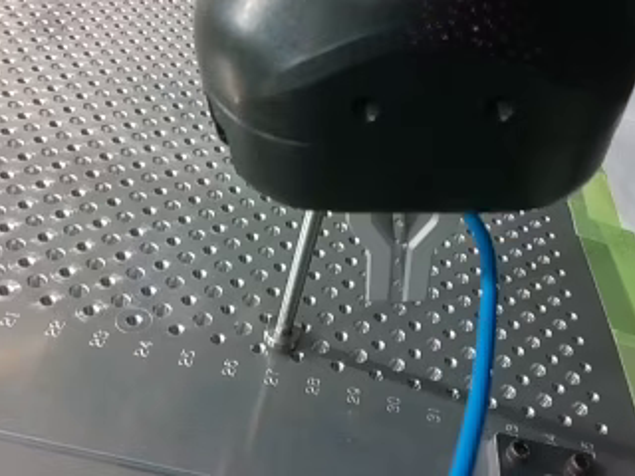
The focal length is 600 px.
Measure the straight-line distance from the plain post at (x=296, y=276) to the spot at (x=568, y=262).
(A) 13.7 inches
(B) 5.7 inches
(C) 3.6 inches
(D) 8.8 inches
D
distance from camera to the spot at (x=401, y=377)?
(A) 5.1 inches
(B) 7.7 inches
(C) 3.3 inches
(D) 11.8 inches
D
If I'm looking through this camera, how far away is the plain post at (x=296, y=276)?
(A) 10.7 inches
(B) 25.4 inches
(C) 39.2 inches
(D) 16.5 inches
A
The spot at (x=151, y=175): more than 25 inches from the lens or not?
(A) Yes
(B) No
B
